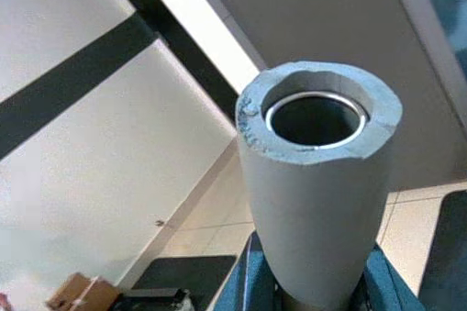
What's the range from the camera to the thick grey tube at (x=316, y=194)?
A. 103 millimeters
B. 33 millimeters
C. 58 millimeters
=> C.
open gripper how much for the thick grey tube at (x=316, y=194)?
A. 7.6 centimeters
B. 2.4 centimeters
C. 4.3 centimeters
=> B.
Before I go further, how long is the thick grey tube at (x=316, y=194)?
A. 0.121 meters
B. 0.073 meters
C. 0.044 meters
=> C.
